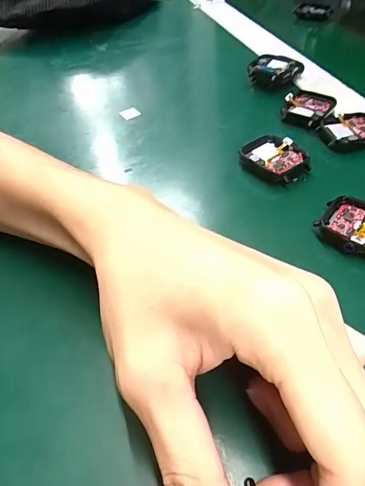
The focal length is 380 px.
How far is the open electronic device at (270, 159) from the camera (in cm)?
27.8
